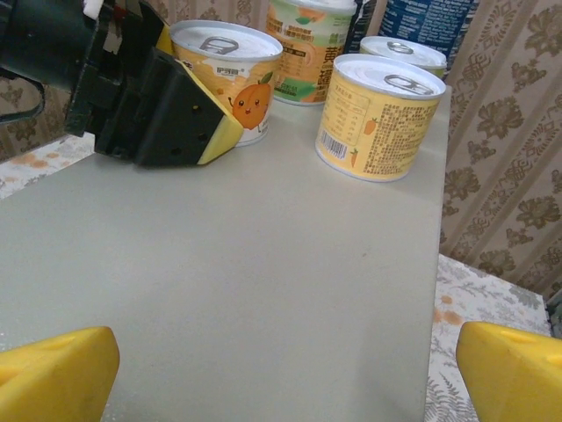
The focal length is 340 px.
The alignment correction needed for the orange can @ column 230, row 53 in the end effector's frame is 3.2 cm to the left and 7.1 cm up.
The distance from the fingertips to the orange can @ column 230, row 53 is 17.6 cm.
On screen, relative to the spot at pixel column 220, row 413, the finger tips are higher.
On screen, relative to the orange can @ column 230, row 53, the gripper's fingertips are lower.
